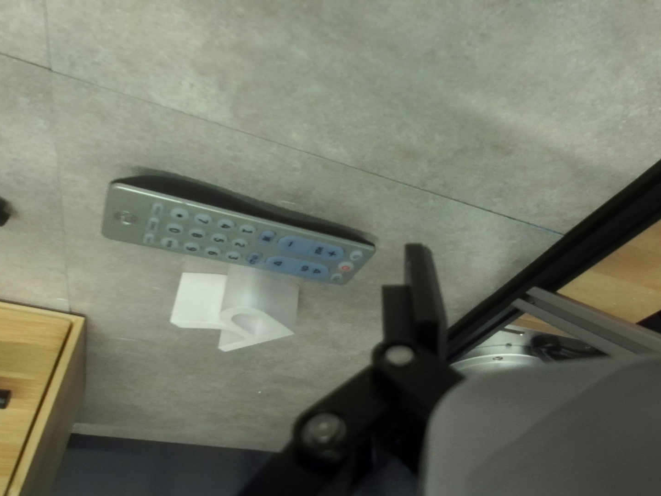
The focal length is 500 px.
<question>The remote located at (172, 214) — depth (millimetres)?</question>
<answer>265</answer>
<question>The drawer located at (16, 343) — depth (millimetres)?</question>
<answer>369</answer>
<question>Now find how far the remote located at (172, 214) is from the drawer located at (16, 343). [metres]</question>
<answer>0.212</answer>
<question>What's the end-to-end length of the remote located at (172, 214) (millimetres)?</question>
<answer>149</answer>
